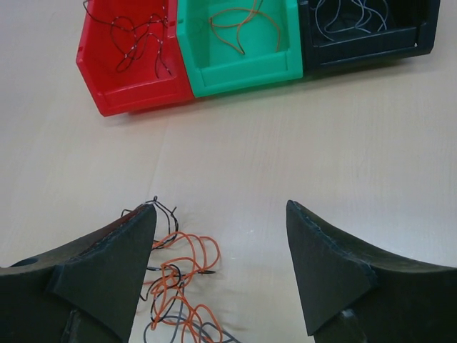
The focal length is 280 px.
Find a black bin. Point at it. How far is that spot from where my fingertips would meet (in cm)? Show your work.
Where the fingertips would meet: pixel (220, 210), depth ≈ 14.9 cm
Black bin: pixel (337, 49), depth ≈ 27.5 cm
Forward = object depth - fingertip depth = 27.5 - 14.9 = 12.6 cm
Right of the fingertips ≈ 11.1 cm
Down from the fingertips ≈ -14.1 cm
Distance = √(forward² + right² + down²) = √(12.6² + 11.1² + (-14.1)²) = 21.9 cm
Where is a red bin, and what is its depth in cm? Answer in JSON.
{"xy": [107, 32], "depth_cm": 35.8}
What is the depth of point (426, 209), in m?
0.244
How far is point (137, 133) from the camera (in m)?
0.352
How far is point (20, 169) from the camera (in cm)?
38.1
